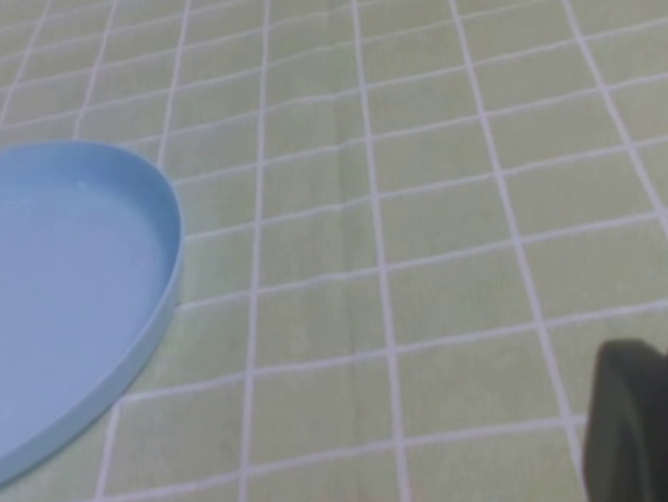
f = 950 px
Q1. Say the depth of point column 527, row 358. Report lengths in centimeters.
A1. Approx. 30 centimeters.

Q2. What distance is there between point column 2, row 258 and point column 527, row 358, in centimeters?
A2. Approx. 23 centimeters.

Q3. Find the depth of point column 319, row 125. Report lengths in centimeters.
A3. Approx. 42 centimeters.

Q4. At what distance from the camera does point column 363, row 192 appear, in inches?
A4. Approx. 15 inches.

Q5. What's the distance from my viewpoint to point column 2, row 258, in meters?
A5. Approx. 0.40 meters.

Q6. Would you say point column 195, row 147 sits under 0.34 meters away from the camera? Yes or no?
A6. No.

